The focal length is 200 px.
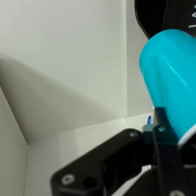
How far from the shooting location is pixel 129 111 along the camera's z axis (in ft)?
2.377

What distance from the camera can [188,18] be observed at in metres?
0.286

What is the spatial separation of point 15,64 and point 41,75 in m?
0.068

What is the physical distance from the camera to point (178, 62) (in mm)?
143

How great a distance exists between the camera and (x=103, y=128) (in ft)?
2.334

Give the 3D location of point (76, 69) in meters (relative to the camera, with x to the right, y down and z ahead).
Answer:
(-0.059, -0.082, 0.593)

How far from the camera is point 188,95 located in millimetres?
120

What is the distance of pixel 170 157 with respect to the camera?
89 millimetres

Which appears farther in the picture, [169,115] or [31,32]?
[31,32]

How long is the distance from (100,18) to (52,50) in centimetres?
14.9

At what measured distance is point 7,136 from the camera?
1.740ft

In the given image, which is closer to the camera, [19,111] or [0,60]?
[0,60]

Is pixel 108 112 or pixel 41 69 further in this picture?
pixel 108 112

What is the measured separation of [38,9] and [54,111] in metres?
0.302

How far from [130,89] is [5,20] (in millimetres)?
390

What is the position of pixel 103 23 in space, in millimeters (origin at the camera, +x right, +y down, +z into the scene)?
(14, -197, 528)

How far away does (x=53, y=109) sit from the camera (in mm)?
658
